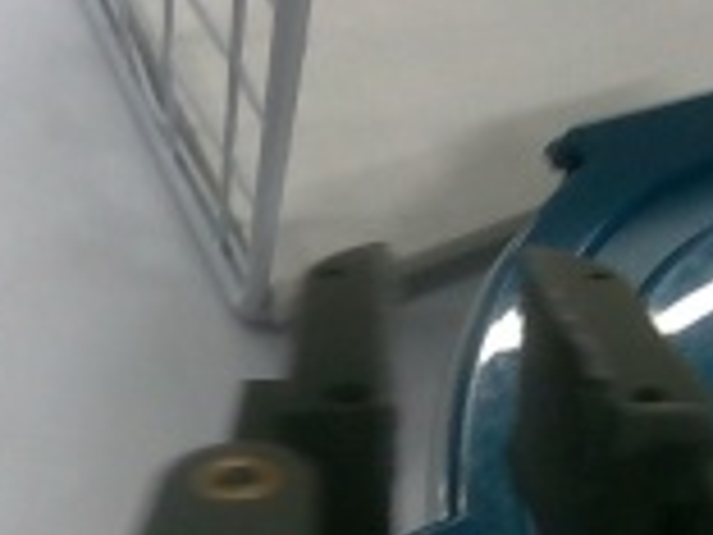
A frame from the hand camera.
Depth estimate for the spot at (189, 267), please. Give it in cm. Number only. 21.1
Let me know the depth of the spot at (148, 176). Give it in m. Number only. 0.219
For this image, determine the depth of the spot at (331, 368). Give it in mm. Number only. 92
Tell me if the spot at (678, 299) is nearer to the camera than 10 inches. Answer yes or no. Yes
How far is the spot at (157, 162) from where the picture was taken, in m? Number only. 0.221
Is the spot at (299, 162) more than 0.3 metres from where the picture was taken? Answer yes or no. No
